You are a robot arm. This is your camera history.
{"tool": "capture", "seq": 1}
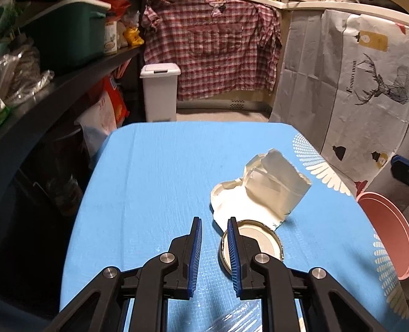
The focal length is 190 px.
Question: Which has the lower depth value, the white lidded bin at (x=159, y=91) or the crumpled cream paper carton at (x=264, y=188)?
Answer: crumpled cream paper carton

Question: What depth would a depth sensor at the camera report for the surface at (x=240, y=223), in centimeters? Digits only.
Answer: 21.3

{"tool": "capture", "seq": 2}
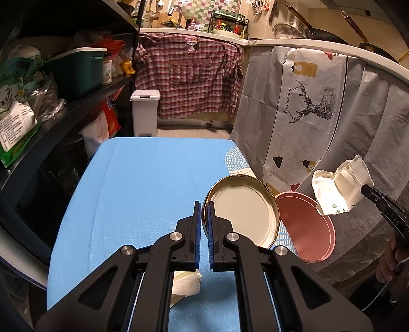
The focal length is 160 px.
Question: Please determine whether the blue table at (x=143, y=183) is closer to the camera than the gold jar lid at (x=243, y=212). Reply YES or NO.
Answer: NO

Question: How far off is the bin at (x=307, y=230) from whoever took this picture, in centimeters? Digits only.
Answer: 43.8

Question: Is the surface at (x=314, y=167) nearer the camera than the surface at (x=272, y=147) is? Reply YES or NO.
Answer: YES

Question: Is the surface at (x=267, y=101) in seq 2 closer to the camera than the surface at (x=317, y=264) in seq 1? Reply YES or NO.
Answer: NO

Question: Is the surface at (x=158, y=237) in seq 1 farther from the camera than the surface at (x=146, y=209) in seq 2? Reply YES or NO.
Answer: NO

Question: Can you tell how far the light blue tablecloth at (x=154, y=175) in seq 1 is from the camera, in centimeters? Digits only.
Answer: 28.5

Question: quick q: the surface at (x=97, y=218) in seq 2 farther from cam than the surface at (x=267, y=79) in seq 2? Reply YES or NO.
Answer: NO

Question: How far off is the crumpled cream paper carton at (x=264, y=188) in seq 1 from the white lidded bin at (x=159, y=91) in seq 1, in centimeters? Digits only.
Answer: 78.3

